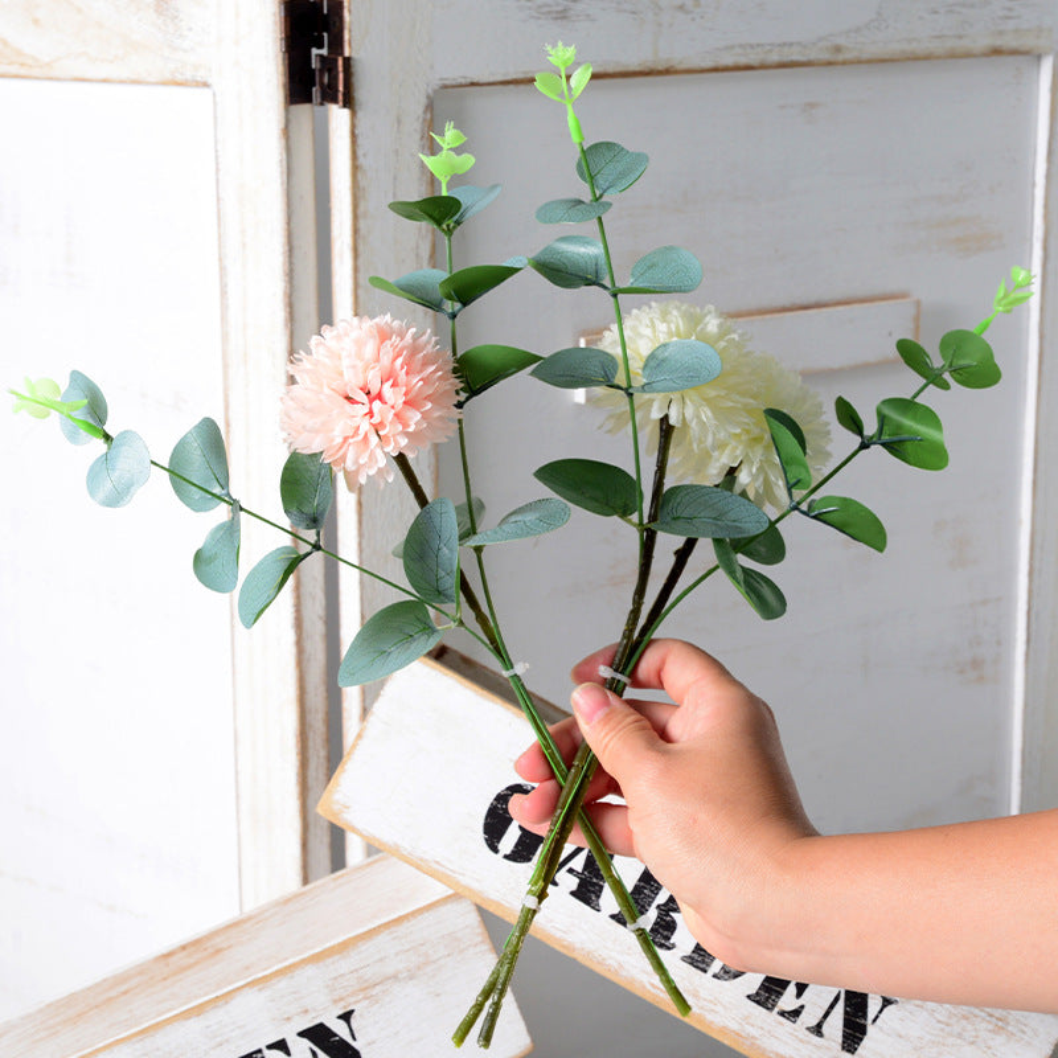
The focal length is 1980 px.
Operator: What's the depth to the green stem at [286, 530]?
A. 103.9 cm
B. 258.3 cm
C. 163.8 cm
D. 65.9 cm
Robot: D
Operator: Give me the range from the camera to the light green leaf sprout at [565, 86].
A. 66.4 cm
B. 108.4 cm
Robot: A
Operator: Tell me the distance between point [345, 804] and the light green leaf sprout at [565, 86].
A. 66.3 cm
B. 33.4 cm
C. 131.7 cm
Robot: B
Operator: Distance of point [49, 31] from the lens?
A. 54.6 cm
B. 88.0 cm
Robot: B
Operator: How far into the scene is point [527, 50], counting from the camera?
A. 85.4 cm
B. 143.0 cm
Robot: A
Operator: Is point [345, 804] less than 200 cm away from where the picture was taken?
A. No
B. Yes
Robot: B
